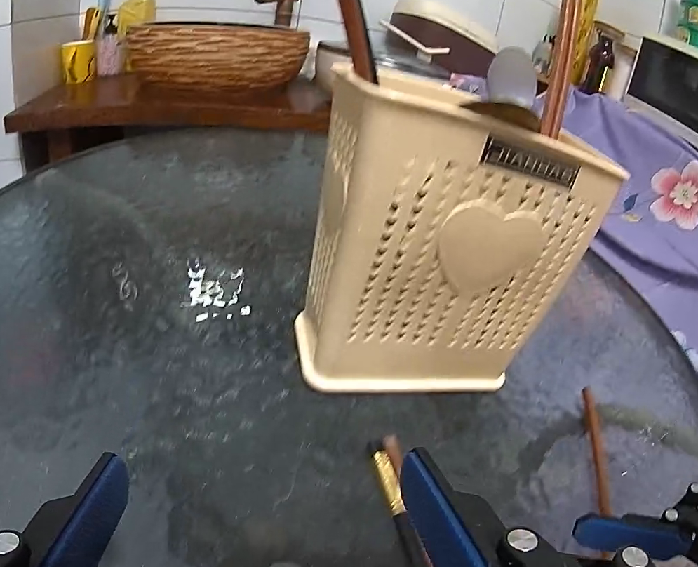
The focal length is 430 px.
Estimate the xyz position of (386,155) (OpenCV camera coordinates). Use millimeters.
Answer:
(15, -46, 152)

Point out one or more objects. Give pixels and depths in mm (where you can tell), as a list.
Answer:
- beige perforated plastic utensil holder (451,261): 188 mm
- round glass table (44,359)

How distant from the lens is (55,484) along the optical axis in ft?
0.462

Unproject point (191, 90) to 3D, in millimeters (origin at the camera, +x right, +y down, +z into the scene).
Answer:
(-278, -374, 718)

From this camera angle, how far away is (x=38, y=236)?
28.3cm

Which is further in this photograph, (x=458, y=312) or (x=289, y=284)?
(x=289, y=284)

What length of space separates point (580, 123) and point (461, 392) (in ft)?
3.206

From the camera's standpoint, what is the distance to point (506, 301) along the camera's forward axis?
0.216 metres

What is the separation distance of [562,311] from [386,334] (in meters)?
0.243

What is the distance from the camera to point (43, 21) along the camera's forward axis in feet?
2.083

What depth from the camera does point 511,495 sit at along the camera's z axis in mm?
200

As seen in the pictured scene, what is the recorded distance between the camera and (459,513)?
0.079m

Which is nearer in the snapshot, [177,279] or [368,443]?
[368,443]

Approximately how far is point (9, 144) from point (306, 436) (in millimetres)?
875

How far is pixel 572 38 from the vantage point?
0.703 ft

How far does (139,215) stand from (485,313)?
11.25 inches

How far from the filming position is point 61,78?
79.1cm

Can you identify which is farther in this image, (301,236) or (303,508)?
(301,236)
